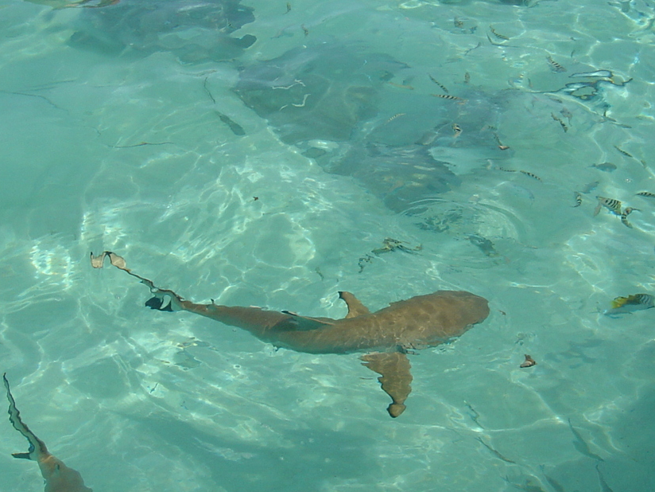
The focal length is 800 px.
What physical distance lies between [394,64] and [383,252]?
1.97 meters

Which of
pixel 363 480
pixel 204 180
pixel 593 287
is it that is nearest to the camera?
pixel 363 480

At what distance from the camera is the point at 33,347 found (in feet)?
13.4

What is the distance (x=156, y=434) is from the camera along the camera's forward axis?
12.3 feet

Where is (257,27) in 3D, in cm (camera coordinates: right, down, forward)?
(-54, -169, 617)

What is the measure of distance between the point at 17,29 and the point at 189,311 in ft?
10.5

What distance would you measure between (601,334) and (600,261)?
519 mm

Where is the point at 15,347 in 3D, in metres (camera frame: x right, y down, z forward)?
(-1.45, 0.46, 4.07)

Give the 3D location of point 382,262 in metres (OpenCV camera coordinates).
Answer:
(0.30, 0.08, 4.35)

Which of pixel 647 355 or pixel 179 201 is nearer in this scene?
pixel 647 355

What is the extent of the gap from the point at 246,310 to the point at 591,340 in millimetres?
1694

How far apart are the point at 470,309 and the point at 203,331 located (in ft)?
4.35

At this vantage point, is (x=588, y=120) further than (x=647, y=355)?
Yes

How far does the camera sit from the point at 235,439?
3.69 meters

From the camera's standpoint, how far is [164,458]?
3649 mm

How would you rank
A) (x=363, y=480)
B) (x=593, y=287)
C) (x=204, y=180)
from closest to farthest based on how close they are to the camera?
(x=363, y=480) < (x=593, y=287) < (x=204, y=180)

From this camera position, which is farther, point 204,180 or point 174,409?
point 204,180

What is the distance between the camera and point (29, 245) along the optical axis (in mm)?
4565

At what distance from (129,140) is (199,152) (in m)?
0.46

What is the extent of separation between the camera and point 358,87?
219 inches

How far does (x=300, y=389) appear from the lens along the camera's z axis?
12.7 feet

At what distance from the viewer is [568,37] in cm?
604

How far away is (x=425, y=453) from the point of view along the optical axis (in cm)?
356
